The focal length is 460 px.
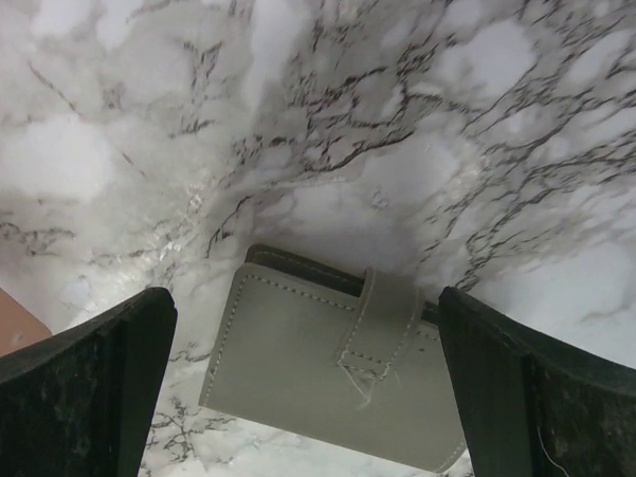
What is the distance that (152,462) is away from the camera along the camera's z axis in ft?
0.70

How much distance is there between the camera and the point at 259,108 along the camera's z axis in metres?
0.16

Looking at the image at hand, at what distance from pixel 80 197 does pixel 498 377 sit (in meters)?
0.15

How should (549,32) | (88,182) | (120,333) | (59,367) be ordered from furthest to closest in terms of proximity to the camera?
(88,182)
(549,32)
(120,333)
(59,367)

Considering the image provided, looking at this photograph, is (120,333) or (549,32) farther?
(549,32)

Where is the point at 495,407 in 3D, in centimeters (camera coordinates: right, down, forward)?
(3.9, 3.7, 10.0)

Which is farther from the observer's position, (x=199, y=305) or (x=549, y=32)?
(x=199, y=305)

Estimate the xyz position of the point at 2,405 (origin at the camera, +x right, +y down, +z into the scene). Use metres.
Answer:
(-0.049, 0.026, 0.071)

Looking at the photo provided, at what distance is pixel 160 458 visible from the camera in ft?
0.70

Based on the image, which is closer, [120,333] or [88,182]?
[120,333]

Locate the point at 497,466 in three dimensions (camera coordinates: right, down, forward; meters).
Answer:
(0.040, 0.050, 0.100)

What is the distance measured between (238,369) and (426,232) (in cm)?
8.6

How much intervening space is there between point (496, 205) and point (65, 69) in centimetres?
15.7

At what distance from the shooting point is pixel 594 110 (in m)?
0.15

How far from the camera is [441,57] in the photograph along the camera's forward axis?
0.485 feet

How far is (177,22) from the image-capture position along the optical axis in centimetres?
14.7

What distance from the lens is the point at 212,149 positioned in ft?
0.53

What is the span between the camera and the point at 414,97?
0.15 meters

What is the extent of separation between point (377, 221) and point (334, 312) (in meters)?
0.04

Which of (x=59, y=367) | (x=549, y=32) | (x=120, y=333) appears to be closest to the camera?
(x=59, y=367)

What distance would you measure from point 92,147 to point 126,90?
2.5cm

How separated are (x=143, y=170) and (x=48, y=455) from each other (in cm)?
10.5

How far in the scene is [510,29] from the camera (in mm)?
144
